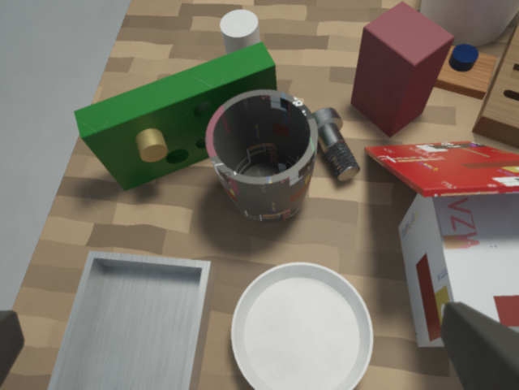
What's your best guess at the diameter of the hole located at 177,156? 2.0cm
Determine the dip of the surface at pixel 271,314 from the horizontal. 0 degrees
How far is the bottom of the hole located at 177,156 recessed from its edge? 0.8cm
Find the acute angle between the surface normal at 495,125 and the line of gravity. 89 degrees
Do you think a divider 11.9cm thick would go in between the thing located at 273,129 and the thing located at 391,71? no
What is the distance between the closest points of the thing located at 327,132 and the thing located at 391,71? 2.5cm
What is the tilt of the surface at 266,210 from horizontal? 84 degrees
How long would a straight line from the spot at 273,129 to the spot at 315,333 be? 15.3cm
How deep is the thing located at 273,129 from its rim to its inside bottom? 7.9cm
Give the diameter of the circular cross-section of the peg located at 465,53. 2.2cm
